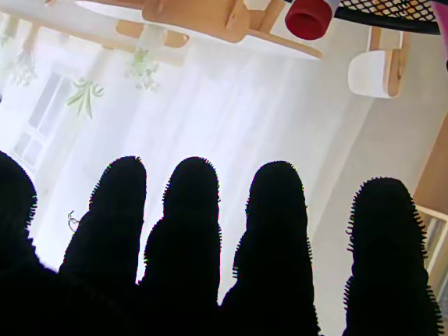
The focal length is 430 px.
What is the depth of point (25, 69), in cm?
74.7
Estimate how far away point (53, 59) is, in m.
0.707
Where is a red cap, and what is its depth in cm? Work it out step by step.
Position in the image: (309, 16)
Edges: (291, 8), (328, 27)
Apparent span = sqrt((328 - 291)^2 + (27 - 8)^2) = 42 px
Physical span: about 1.4 cm
Distance from the camera = focal length * physical span / apparent span = 430 * 1.4 / 42 = 14.3 cm
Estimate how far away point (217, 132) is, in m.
0.496
